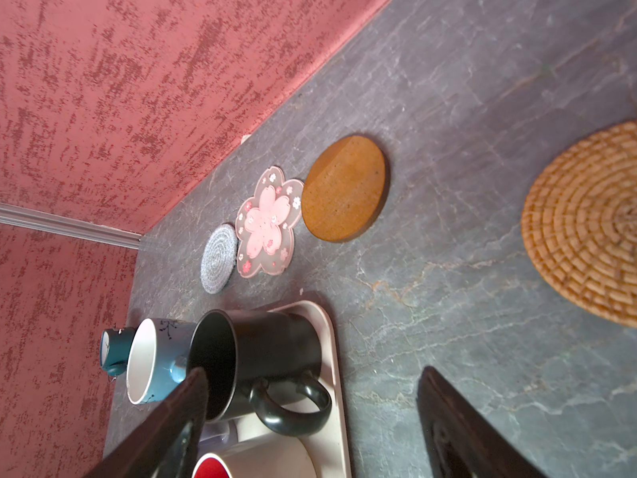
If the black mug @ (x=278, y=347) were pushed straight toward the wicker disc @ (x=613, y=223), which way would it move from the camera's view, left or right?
right

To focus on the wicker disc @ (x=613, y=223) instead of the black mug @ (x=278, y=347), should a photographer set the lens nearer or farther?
nearer

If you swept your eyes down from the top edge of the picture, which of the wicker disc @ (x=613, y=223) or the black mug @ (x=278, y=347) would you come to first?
the wicker disc

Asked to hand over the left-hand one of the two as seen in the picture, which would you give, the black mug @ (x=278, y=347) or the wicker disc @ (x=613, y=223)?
the black mug

